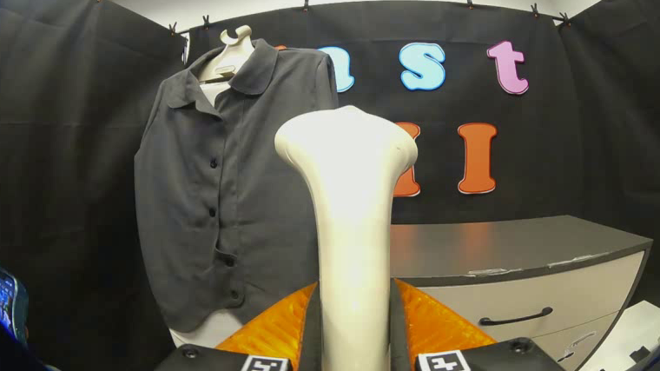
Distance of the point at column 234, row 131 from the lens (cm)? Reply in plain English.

The point at column 234, row 131 lies at roughly 49.7 centimeters from the camera.

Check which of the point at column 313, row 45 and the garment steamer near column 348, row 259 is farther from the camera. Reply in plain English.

From the camera's viewpoint, the farther of the point at column 313, row 45 and the garment steamer near column 348, row 259 is the point at column 313, row 45.

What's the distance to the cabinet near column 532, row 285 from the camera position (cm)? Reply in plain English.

In this image, the depth of the cabinet near column 532, row 285 is roughly 32.4 centimeters.

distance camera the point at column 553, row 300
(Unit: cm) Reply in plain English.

In this image, the depth of the point at column 553, row 300 is roughly 31.5 centimeters.

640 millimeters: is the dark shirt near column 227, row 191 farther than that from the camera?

no

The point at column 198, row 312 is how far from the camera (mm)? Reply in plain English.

Seen from the camera, the point at column 198, row 312 lies at a depth of 488 millimeters.

